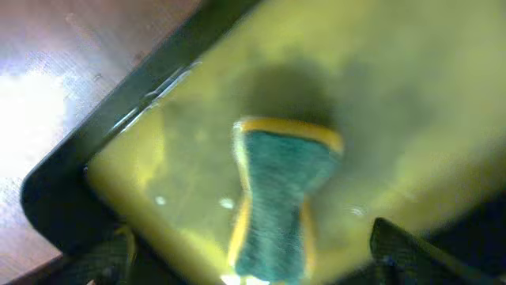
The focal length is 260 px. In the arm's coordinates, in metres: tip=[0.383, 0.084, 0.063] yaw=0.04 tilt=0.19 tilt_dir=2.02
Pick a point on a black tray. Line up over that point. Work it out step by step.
Black tray: at (118, 119)
Where the gripper would land: (257, 185)
Error right in the image: about -0.081 m
Error up in the image: about 0.031 m
Image right, in the arm's axes = (cos(yaw), sin(yaw)) = (cos(0.04), sin(0.04)) = (0.999, 0.040)
Image up, in the arm's axes = (-sin(yaw), cos(yaw)) = (-0.040, 0.999)
Move = error right * image right + error up * image up = -0.081 * (0.999, 0.040) + 0.031 * (-0.040, 0.999) = (-0.082, 0.028) m
Target = tip + move = (0.383, 0.084) + (-0.082, 0.028) = (0.301, 0.112) m
Distance to move = sqrt((-0.082)^2 + 0.028^2) = 0.087 m
Lined up already (within 0.02 m)? 0.087 >= 0.02, so no
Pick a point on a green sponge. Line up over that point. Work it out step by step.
Green sponge: at (281, 190)
Where the gripper would land: (257, 185)
Error right in the image: about 0.012 m
Error up in the image: about -0.001 m
Image right, in the arm's axes = (cos(yaw), sin(yaw)) = (cos(0.04), sin(0.04)) = (0.999, 0.040)
Image up, in the arm's axes = (-sin(yaw), cos(yaw)) = (-0.040, 0.999)
Move = error right * image right + error up * image up = 0.012 * (0.999, 0.040) + (-0.001) * (-0.040, 0.999) = (0.012, -0.001) m
Target = tip + move = (0.383, 0.084) + (0.012, -0.001) = (0.395, 0.083) m
Distance to move = sqrt(0.012^2 + (-0.001)^2) = 0.012 m
Lined up already (within 0.02 m)? 0.012 < 0.02, so yes
